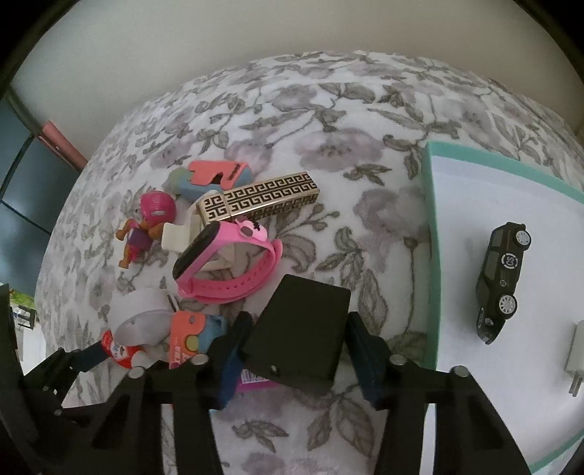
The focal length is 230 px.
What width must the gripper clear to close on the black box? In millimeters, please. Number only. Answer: 40
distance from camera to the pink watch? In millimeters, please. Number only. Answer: 108
